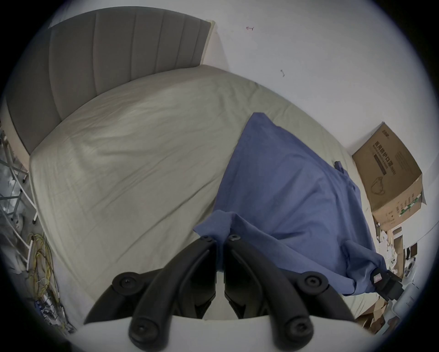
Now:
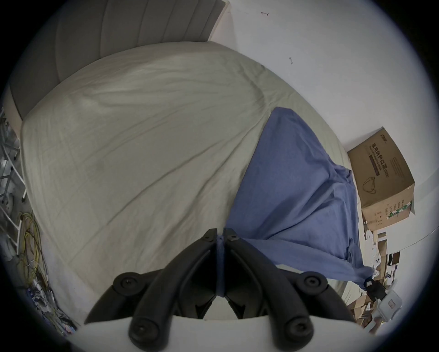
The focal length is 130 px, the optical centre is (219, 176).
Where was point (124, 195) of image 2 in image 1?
[127, 239]
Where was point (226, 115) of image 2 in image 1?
[215, 152]
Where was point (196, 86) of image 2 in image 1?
[186, 124]
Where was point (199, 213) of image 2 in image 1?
hidden
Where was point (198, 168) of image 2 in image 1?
[188, 212]
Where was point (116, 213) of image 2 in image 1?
[122, 254]
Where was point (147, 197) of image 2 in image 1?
[145, 241]
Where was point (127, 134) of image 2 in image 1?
[124, 183]
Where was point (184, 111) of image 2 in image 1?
[174, 155]
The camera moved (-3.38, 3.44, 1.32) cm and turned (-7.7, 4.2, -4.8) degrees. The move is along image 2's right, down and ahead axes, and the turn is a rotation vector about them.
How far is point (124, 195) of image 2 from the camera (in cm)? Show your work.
Match in image 1: (127, 239)
Lens distortion: too large to triangulate
Estimated depth ≈ 12.1 cm
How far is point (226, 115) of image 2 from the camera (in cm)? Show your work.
Match in image 1: (215, 152)
Lens distortion: too large to triangulate
Estimated depth ≈ 23.0 cm
